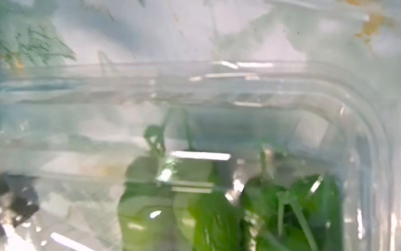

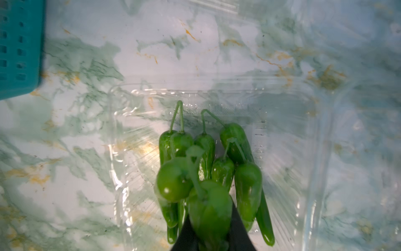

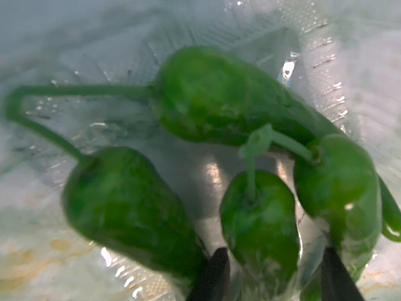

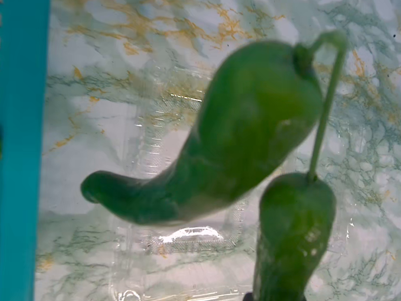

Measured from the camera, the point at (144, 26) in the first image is 6.5 inches away.
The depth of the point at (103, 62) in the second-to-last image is 3.4 inches.
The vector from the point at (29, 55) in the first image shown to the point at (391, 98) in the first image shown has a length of 8.1 inches.
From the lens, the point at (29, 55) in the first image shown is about 8.9 inches away.
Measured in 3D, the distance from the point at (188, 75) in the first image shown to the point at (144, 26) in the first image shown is 1.2 inches.
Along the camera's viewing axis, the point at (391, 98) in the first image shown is 4.3 inches out.
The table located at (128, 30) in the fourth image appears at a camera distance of 10.0 inches.
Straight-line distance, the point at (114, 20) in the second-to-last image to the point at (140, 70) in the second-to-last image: 0.6 inches.
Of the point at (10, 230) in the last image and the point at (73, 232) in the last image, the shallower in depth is the point at (10, 230) in the last image.
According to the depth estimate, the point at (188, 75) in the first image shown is 6.3 inches from the camera.
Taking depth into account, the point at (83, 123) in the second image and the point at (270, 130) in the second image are 7.7 inches apart.
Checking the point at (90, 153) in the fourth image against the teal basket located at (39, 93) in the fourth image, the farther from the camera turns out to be the point at (90, 153) in the fourth image.
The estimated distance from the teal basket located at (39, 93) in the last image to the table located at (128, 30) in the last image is 4.9 inches.
